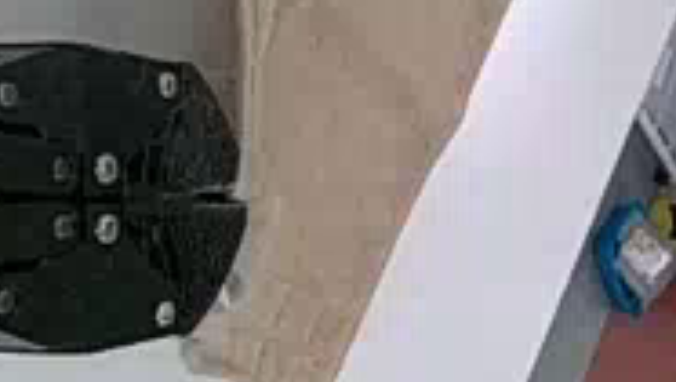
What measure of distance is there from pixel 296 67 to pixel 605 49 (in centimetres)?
32.7

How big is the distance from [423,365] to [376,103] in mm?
183

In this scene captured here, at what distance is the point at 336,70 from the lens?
453 millimetres

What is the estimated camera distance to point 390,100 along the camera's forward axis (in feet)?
1.58

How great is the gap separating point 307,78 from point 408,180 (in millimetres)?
99

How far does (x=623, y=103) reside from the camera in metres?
0.68

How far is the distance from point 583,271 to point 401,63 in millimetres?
1821

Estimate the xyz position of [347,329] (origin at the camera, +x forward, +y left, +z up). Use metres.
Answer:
(0.475, -0.007, -0.081)

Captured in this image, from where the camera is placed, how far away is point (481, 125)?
546 millimetres

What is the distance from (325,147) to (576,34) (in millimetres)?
273

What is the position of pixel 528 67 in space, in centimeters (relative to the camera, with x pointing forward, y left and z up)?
(57.6, -14.2, 9.3)

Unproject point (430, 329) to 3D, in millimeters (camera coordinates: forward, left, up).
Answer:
(532, -63, -93)

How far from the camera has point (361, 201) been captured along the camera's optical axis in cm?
47.4

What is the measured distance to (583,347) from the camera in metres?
2.20

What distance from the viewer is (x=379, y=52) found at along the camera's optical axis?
0.47 m

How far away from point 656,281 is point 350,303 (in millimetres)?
1949

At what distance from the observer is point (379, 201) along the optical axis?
0.48 metres

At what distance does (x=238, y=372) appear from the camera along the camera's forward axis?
16.73 inches
